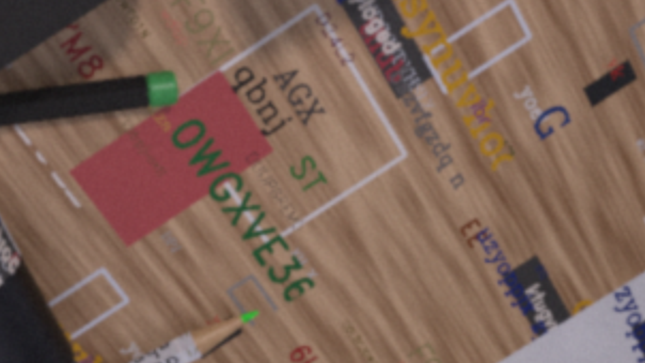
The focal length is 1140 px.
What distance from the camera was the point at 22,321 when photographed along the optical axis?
346 mm

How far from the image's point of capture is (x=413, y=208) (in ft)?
1.317

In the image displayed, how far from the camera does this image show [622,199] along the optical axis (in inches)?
16.64

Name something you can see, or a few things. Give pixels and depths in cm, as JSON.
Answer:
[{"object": "pencil", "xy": [43, 103], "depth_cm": 34.1}]

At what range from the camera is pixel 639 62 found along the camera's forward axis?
1.321 feet

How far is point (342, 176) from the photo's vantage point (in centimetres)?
39.0
